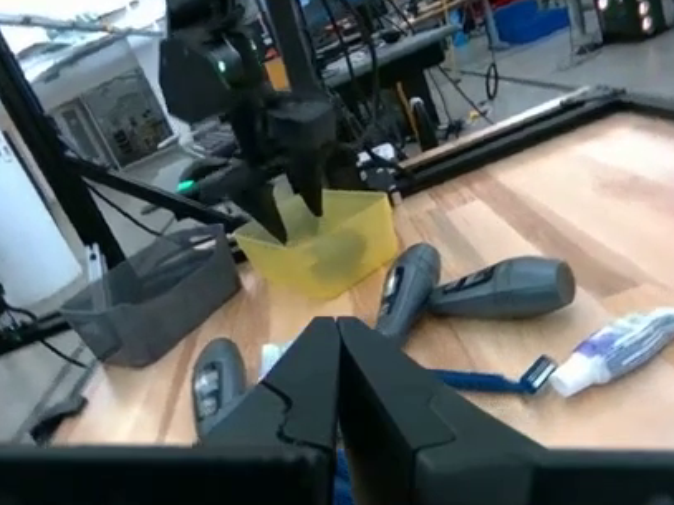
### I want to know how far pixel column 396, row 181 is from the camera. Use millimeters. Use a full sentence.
The depth of pixel column 396, row 181 is 777 mm.

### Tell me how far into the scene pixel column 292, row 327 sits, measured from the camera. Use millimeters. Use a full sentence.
Pixel column 292, row 327 lies at roughly 548 mm from the camera.

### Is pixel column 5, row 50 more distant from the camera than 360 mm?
Yes.

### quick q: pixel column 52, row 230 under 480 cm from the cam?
Yes.

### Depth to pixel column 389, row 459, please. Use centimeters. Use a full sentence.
The z-distance from the camera to pixel column 389, row 459 is 6.9 cm.

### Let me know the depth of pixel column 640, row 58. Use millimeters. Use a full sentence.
Relative to the camera, pixel column 640, row 58 sits at a depth of 4433 mm.

